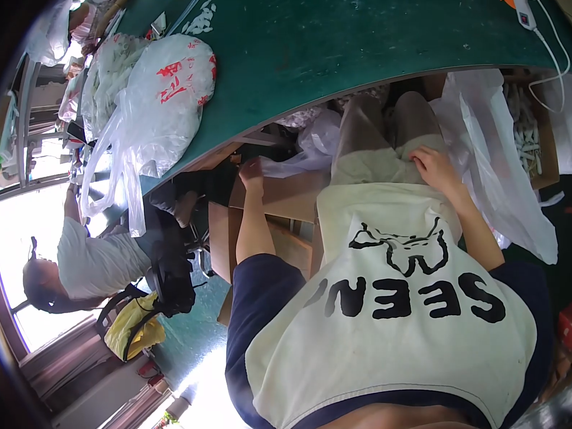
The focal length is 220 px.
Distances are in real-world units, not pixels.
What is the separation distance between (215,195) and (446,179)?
4.665 feet

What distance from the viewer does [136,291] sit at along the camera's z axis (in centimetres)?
94.3

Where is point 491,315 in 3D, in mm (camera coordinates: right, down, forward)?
(174, 89, 115)

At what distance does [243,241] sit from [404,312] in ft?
1.023

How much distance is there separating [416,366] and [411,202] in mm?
384

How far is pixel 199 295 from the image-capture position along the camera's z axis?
1692 millimetres

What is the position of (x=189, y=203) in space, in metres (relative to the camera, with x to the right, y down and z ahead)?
(-0.624, -0.072, 1.344)

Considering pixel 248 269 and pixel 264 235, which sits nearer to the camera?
pixel 248 269

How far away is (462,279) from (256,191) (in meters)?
0.463

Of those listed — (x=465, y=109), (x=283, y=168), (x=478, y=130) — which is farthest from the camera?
(x=283, y=168)

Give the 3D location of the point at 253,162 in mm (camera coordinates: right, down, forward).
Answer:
(-96, -148, 621)

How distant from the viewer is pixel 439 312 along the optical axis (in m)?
0.137

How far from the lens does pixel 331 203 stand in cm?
49.1

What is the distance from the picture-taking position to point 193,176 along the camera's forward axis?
1408 millimetres

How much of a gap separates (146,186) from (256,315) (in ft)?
1.310

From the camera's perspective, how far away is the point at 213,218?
106.0 centimetres

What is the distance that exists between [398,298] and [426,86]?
1.048 metres

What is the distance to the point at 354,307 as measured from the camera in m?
0.183

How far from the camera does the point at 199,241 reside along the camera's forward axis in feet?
4.267

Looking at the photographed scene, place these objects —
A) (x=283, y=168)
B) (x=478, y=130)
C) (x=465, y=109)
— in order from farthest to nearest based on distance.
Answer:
(x=283, y=168), (x=478, y=130), (x=465, y=109)

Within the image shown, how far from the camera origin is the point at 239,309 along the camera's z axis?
26.0 centimetres
